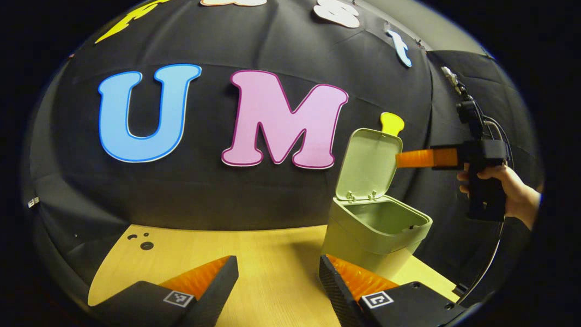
From where the picture was taken, the bin seen at (372, 236) is about 24.8 centimetres away.
The wooden desk seen at (266, 264) appears at a camera distance of 44.6 centimetres.
Comparing the point at (251, 85) with the point at (252, 158), the nearer to the camera is the point at (251, 85).
